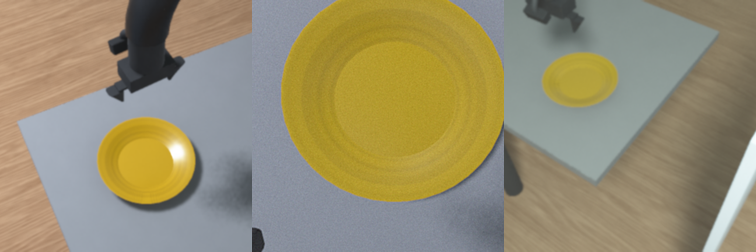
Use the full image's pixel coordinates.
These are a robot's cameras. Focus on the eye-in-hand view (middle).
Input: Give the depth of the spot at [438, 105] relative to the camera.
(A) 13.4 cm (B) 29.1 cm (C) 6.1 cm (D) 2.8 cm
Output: B
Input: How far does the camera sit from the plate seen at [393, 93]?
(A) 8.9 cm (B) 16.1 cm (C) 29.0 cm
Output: C
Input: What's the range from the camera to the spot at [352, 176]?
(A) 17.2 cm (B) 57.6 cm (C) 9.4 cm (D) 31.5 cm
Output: D
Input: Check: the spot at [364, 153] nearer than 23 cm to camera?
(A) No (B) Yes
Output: A
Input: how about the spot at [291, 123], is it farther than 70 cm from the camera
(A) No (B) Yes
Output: A
